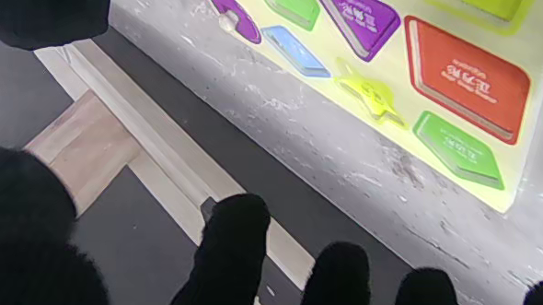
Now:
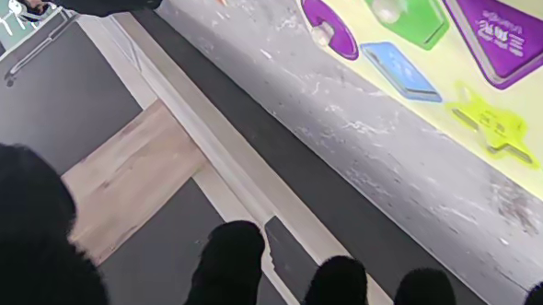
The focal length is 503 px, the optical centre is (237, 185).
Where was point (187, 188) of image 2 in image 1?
[122, 176]
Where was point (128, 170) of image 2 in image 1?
[62, 163]
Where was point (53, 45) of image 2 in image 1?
out of view
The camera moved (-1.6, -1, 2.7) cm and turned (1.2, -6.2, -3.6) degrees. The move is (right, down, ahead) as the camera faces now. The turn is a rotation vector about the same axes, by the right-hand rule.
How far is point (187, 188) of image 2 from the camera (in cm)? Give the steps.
Same point in image 1: (122, 176)
Lens distortion: small
Without the rotation = (122, 176) rotated by (-1.2, 6.2, 3.6) degrees = (179, 181)
Shift in x = 179 − 187 = -8 px, too small to triangulate
Depth ≈ 75.7 cm
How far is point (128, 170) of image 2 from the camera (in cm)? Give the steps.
Same point in image 1: (62, 163)
Lens distortion: small
Without the rotation = (62, 163) rotated by (-1.2, 6.2, 3.6) degrees = (122, 165)
Shift in x = 122 − 128 = -6 px, too small to triangulate
Depth ≈ 82.3 cm
